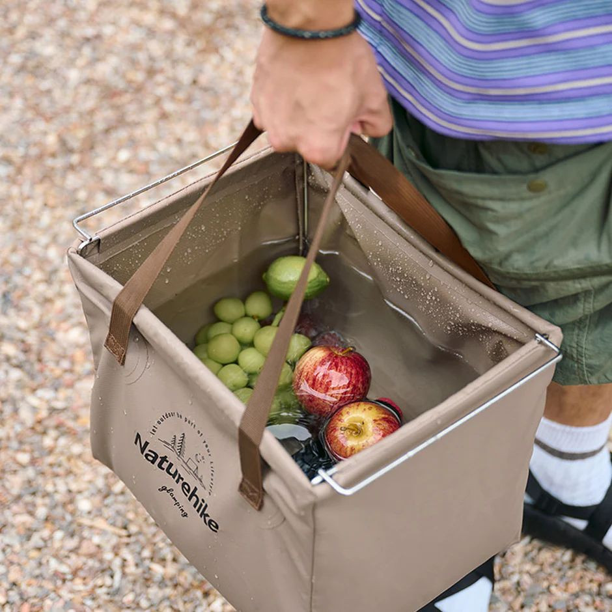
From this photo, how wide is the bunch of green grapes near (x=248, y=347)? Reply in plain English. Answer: It measures about 9 centimetres.
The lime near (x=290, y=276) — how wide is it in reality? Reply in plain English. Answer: That'd be about 5 centimetres.
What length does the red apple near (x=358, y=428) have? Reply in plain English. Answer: Approximately 7 centimetres.
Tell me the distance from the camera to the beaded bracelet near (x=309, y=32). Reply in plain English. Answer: I'd estimate 97 centimetres.
